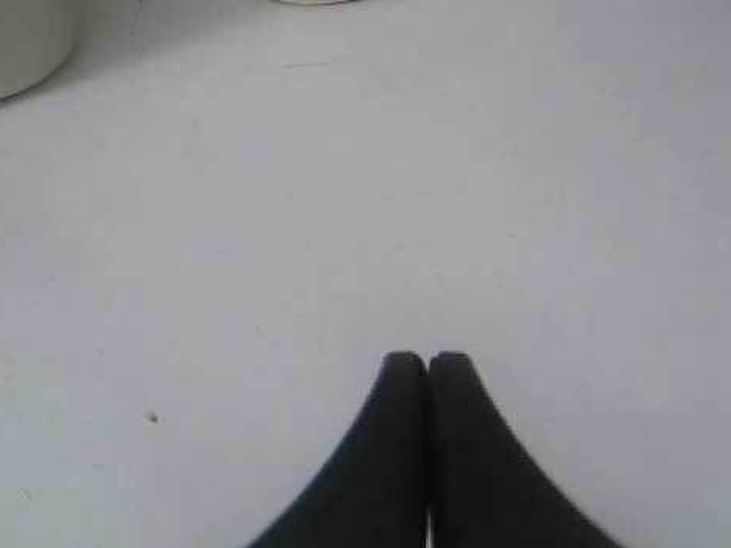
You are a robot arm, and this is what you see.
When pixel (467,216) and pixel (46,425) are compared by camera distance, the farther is pixel (467,216).
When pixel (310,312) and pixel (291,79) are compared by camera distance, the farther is pixel (291,79).
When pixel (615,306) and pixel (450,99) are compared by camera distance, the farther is pixel (450,99).
